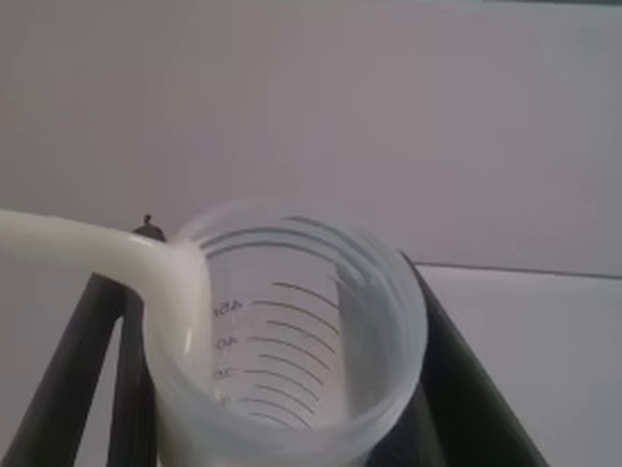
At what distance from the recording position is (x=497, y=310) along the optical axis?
1.146m

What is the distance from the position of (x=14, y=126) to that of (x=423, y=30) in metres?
0.648

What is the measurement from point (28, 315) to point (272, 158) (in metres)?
0.441

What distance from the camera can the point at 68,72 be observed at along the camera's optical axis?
111.9 centimetres

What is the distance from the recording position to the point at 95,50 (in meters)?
1.126

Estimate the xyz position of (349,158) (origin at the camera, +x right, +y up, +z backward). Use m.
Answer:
(0.052, 0.113, -1.147)

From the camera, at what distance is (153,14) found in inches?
44.89

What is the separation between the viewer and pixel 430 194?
1.152 metres

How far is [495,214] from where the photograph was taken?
1.162m

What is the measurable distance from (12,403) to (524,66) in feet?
3.002

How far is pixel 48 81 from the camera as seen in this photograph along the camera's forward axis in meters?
1.114

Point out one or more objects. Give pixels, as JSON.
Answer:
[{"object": "tube", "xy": [288, 362]}]

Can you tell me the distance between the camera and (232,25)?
1.151 m

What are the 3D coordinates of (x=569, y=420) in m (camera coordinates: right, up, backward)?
(0.377, -0.281, -1.138)

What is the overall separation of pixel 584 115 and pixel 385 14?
339 mm
